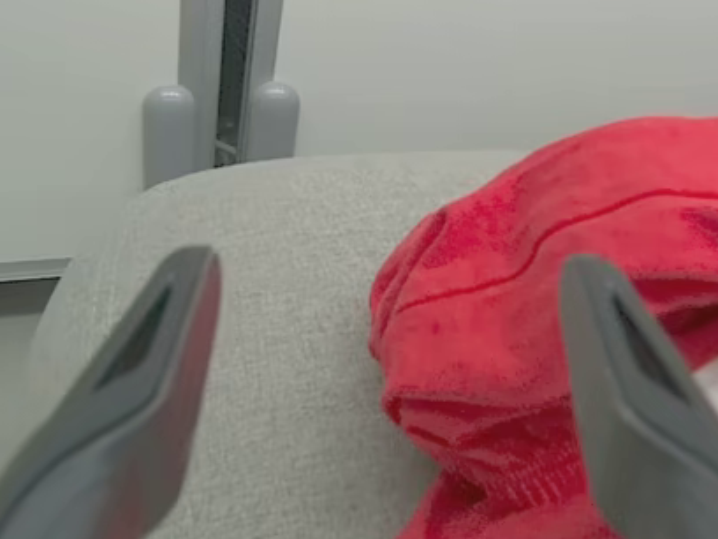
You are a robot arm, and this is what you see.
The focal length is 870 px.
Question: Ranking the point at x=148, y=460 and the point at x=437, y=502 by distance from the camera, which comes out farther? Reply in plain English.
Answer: The point at x=437, y=502 is more distant.

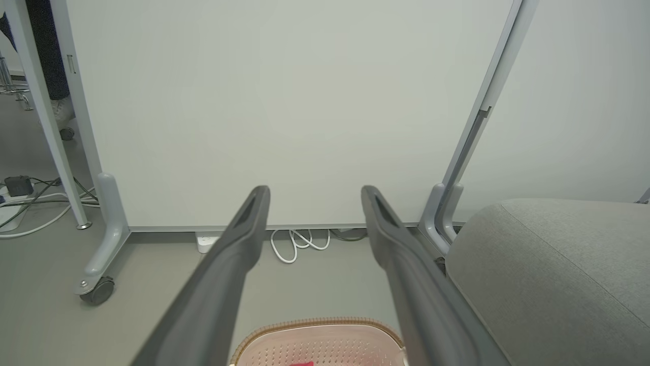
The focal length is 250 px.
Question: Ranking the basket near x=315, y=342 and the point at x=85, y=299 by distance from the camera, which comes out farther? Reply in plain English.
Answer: The point at x=85, y=299 is more distant.

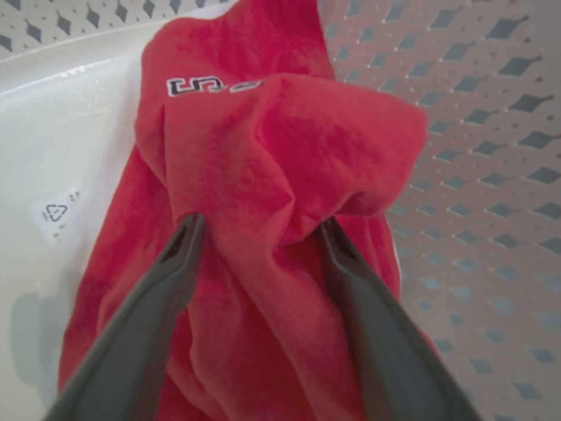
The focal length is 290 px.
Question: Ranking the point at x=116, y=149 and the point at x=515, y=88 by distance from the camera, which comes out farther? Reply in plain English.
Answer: The point at x=116, y=149 is more distant.

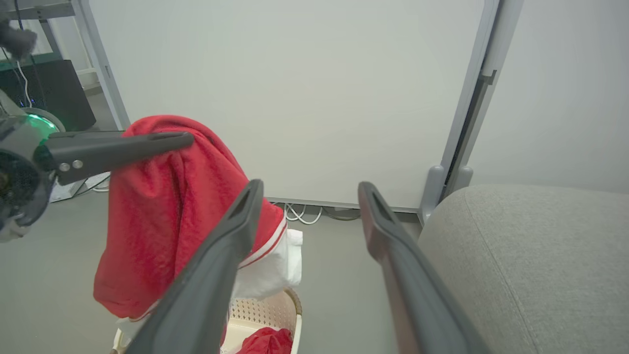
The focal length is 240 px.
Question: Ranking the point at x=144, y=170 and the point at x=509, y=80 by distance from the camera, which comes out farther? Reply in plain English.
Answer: The point at x=509, y=80 is more distant.

